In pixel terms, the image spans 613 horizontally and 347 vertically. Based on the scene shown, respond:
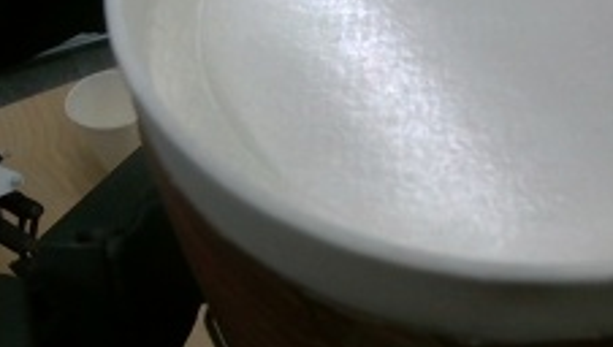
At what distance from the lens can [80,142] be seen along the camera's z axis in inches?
25.24

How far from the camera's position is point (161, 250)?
0.079 meters

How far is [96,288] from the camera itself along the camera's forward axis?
0.235 feet

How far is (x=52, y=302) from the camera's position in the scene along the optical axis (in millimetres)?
73
